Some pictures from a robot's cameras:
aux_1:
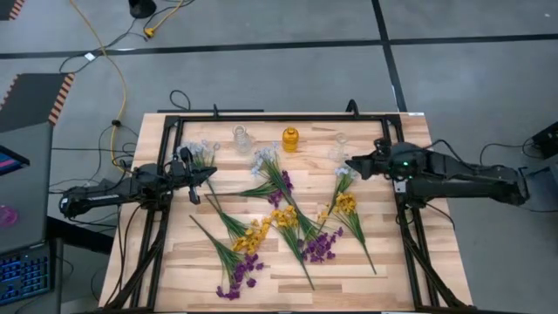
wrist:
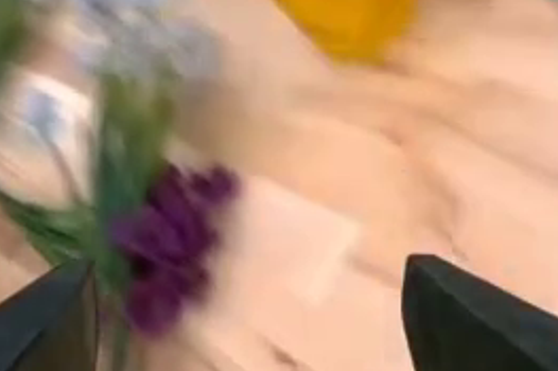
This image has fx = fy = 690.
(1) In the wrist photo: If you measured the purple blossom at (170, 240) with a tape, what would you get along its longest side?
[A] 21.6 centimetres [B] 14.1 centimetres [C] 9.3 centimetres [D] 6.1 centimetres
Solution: C
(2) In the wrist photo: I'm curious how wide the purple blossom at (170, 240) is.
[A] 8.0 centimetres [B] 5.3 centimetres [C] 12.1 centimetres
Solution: B
